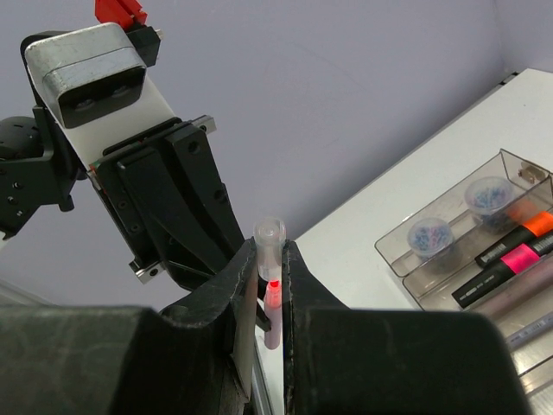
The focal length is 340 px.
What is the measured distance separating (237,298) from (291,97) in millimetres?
553

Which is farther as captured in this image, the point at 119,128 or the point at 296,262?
the point at 119,128

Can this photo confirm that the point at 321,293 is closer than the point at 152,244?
Yes

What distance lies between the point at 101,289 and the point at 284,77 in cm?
54.8

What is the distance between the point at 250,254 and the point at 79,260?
2.101ft

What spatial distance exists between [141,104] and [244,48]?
394mm

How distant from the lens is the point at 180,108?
1.801 ft

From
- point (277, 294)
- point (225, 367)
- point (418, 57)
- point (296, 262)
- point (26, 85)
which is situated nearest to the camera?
point (225, 367)

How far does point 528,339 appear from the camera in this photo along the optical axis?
0.37m

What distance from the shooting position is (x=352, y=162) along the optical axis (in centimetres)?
69.4

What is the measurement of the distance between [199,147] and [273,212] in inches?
20.18

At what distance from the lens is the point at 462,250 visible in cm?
44.5

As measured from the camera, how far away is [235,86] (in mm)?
559

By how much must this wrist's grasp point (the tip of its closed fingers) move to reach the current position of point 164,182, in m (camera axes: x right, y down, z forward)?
(-0.060, -0.031, 0.037)

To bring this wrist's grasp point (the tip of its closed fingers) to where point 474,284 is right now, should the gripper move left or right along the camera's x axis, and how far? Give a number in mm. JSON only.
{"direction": "right", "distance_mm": 243}

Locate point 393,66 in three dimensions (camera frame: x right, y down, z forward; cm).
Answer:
(20.1, -25.5, 61.6)

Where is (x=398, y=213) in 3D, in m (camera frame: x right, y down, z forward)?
(0.202, 0.013, 0.593)

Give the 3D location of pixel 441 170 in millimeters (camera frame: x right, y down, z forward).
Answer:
(281, -62, 598)

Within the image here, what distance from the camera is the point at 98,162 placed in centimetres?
17.7

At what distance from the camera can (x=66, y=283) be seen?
65.2cm

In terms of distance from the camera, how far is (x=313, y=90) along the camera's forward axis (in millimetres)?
599

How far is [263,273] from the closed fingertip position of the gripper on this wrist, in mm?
14

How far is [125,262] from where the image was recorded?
0.67 meters

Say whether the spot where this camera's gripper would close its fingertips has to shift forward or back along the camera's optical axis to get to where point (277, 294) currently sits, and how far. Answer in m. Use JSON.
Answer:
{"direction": "forward", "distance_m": 0.030}

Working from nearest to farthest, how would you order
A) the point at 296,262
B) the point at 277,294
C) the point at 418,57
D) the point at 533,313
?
the point at 296,262, the point at 277,294, the point at 533,313, the point at 418,57

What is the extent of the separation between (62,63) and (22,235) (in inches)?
23.06

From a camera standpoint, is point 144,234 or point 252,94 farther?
point 252,94
